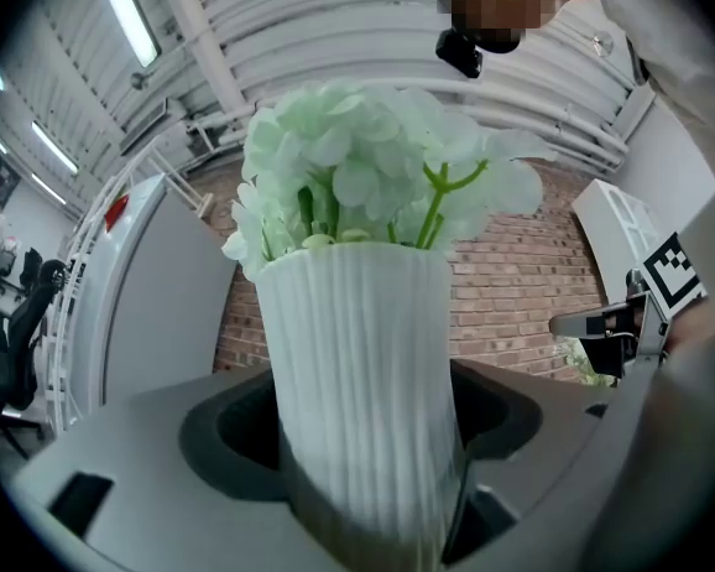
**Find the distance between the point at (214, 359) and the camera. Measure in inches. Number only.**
31.7

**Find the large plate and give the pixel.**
Not in frame.

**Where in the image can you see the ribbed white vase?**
(364, 415)

